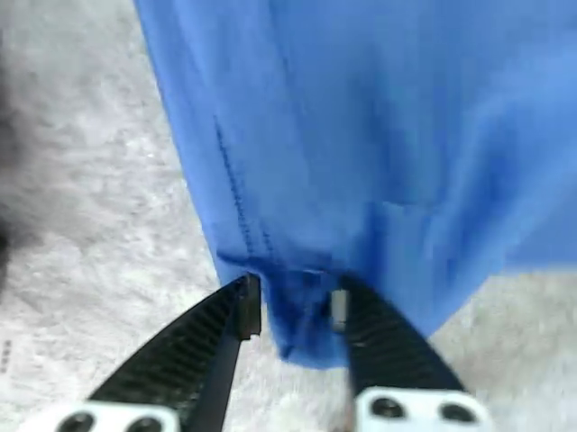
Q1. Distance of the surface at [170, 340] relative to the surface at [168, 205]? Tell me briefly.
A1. About 4.2 centimeters apart.

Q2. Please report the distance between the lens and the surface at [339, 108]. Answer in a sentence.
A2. I'd estimate 10.3 centimeters.

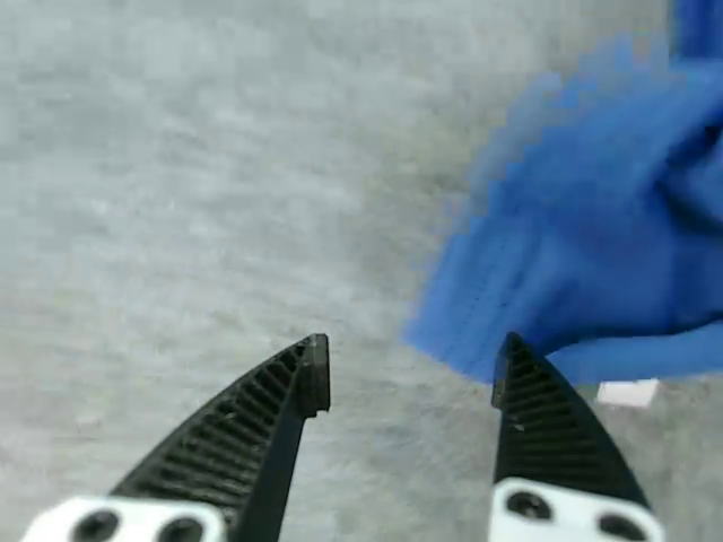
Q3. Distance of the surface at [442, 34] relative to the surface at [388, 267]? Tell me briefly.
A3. About 6.0 centimeters apart.

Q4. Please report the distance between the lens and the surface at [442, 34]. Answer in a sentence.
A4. I'd estimate 12.3 centimeters.

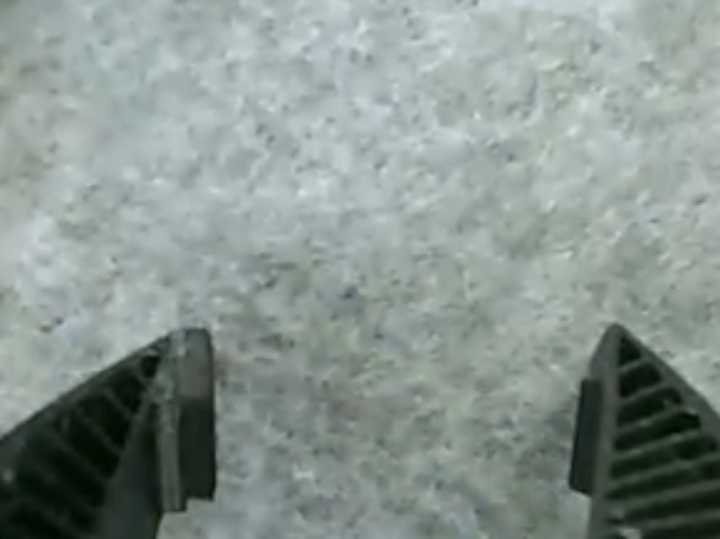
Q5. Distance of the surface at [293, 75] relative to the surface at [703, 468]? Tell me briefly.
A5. About 5.8 centimeters apart.

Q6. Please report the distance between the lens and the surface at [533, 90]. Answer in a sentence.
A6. I'd estimate 13.0 centimeters.

